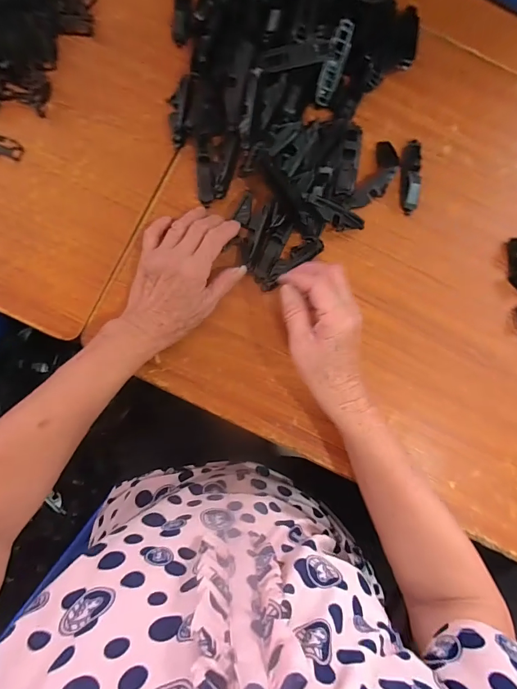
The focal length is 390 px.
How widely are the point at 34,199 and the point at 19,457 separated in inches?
11.05

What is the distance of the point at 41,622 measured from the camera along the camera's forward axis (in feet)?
0.753

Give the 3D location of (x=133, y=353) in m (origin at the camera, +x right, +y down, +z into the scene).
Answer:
(-0.116, 0.009, 0.358)

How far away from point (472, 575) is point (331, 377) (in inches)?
8.05

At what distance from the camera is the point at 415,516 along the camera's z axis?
340 mm

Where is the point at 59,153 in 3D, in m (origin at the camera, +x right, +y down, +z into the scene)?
(-0.219, -0.209, 0.425)

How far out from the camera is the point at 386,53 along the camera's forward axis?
0.421 m

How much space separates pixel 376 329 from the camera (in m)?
0.422

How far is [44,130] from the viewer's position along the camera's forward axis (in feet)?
1.399

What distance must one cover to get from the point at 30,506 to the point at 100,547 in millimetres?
68

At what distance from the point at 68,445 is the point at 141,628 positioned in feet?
0.537

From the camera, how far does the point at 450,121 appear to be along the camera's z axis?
0.446 m

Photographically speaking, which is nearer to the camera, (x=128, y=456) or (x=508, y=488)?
(x=508, y=488)

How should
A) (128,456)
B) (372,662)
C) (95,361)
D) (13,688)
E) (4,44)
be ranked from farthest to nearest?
(128,456) > (4,44) > (95,361) > (372,662) > (13,688)

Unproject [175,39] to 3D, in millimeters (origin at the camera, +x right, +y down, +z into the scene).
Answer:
(-93, -342, 433)

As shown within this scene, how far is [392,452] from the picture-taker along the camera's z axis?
347mm

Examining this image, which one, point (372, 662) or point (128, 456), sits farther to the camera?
point (128, 456)

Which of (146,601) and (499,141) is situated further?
(499,141)

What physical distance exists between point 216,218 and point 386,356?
23.3cm

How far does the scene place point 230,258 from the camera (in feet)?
1.378

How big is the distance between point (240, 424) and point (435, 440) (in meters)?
0.212

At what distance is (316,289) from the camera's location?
333 millimetres

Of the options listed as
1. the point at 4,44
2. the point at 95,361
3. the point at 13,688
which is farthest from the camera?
the point at 4,44
